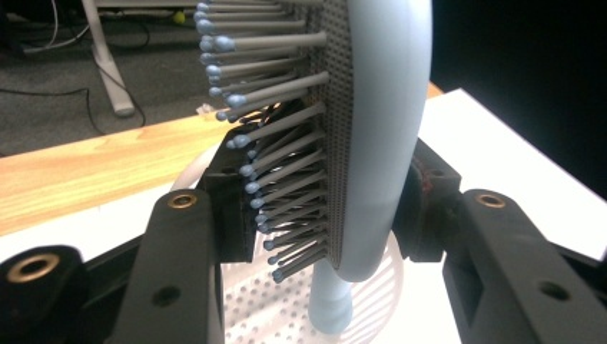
What's the straight distance from the basket at pixel (265, 316) over to the point at (142, 65)? (Unit: m) Return JSON.
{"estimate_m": 1.525}
What's the straight distance from the bristles at pixel (279, 135) over to the point at (268, 126)? (Unit: m) Return JSON.
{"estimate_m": 0.005}
What's the straight distance from the hairbrush at pixel (384, 144) over to the point at (195, 174)? (Unit: m) Return JSON.
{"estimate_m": 0.080}
What's the straight distance from the point at (42, 60) over to the point at (132, 139)? (Unit: m) Return JSON.
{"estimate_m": 1.403}
What's the straight distance from the point at (417, 95) over to the point at (20, 238)? (Unit: m) Return JSON.
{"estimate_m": 0.283}
Say the depth of the bristles at pixel (279, 135). (Unit: m) Return JSON.
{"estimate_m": 0.087}
What distance is the hairbrush at pixel (384, 144) from the camera at? (Unit: m) Return JSON.
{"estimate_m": 0.070}
